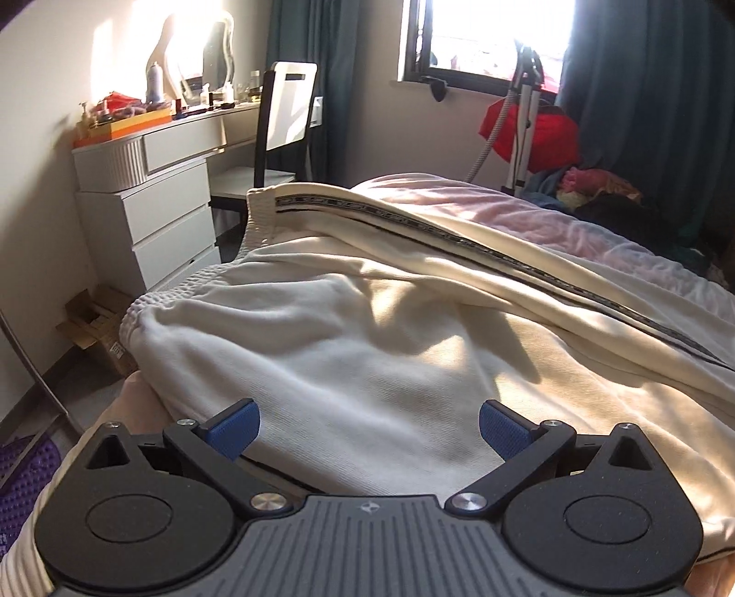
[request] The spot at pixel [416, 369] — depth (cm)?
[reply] 28.0 cm or so.
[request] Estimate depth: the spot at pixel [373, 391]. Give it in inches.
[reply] I'd say 10.2 in.
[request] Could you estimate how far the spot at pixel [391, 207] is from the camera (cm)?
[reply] 38.7 cm or so.
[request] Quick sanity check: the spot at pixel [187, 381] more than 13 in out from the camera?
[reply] nope
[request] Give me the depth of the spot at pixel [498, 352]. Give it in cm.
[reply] 29.7 cm or so.
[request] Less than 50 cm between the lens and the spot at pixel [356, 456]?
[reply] yep
